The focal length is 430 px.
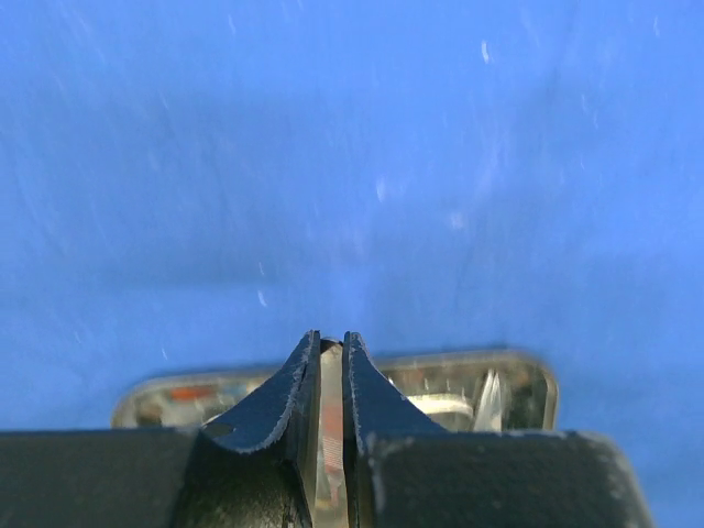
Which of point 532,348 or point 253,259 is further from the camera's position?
point 532,348

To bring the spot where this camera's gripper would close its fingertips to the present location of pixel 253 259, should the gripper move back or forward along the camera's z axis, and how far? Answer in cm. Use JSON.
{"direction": "forward", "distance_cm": 5.9}

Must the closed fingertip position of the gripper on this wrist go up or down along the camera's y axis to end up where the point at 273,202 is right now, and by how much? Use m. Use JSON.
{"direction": "up", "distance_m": 0.055}

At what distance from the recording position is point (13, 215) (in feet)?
0.635

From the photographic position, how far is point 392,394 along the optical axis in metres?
0.091

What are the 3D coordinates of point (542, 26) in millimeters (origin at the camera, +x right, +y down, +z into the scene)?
(80, -105, 185)

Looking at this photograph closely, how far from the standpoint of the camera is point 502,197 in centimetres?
20.7

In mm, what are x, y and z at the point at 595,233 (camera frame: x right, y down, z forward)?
(121, -17, 217)

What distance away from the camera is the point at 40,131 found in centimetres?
18.3

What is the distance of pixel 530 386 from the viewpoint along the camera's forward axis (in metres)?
0.244

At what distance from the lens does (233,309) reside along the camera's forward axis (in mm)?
215

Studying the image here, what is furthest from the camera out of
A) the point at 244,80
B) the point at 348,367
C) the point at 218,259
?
the point at 218,259

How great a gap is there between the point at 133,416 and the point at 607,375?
26.7cm

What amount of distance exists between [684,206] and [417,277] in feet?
0.467

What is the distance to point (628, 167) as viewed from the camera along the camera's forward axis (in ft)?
0.684

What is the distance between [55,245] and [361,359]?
6.68 inches

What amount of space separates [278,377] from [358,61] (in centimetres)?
14.3

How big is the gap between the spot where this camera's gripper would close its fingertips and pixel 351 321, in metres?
0.073

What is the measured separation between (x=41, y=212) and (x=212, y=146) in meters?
0.085

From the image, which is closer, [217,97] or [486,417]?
[217,97]

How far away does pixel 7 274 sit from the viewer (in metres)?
0.202

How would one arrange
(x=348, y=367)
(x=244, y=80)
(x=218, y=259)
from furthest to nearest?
(x=218, y=259)
(x=244, y=80)
(x=348, y=367)

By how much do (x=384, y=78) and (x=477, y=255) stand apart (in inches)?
3.74

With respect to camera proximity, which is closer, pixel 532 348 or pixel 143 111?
pixel 143 111

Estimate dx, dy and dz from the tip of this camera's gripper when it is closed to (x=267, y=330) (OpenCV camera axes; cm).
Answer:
(-3.9, 0.8, 7.2)

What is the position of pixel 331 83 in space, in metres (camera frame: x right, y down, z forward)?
(-0.012, -0.080, 0.186)

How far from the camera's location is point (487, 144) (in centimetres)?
19.9
